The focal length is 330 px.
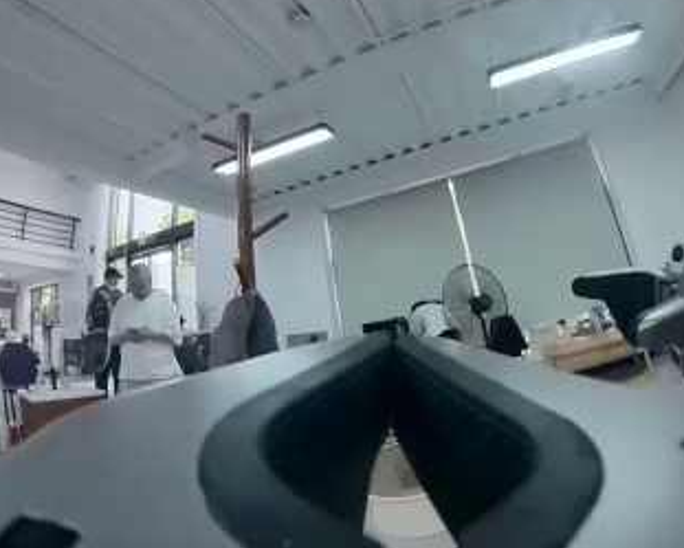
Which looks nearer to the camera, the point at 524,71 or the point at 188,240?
the point at 524,71

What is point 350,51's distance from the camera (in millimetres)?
1926

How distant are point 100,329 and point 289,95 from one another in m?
3.033

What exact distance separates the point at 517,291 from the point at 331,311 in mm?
2227

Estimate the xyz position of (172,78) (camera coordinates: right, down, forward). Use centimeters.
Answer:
(-125.6, -130.4, 197.2)

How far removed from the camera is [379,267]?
4.067 m

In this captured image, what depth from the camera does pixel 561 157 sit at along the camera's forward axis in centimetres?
319.3

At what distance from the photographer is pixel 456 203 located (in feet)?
12.229

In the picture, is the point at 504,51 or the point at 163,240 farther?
the point at 163,240

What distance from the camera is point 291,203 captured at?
4.436 m

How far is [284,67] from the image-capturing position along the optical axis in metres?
2.019

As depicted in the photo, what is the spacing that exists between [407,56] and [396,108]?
0.812 meters

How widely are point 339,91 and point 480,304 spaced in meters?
2.259

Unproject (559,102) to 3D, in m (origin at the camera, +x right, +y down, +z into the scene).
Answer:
(2.469, -1.821, 2.901)

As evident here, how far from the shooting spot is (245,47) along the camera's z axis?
178.3 centimetres

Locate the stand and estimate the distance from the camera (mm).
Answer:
(245,205), 720 mm

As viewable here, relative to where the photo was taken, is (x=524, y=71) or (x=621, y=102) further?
(x=621, y=102)

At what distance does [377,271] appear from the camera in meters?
4.082
